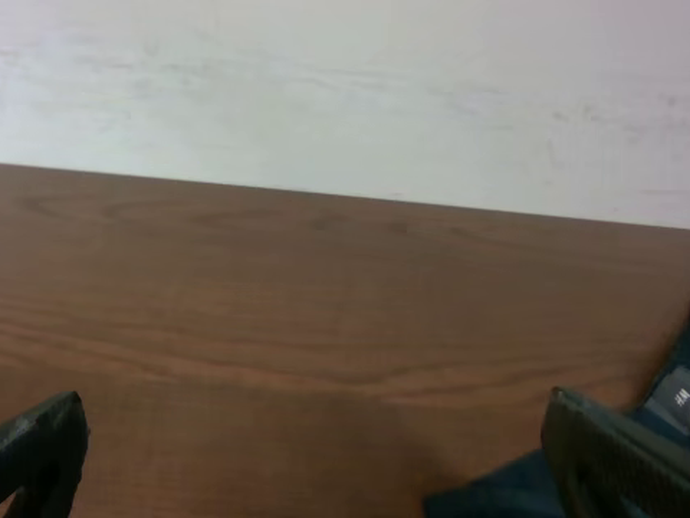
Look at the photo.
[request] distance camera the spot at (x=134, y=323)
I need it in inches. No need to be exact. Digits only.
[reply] 14
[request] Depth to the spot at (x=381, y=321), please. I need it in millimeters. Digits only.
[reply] 394
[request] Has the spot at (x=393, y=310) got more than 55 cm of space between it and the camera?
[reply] no
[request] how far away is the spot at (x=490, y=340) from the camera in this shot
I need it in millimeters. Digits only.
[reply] 392
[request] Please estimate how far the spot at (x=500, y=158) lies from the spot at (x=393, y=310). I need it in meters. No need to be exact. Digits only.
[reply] 0.28
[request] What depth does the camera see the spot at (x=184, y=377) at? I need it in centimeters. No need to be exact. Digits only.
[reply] 31
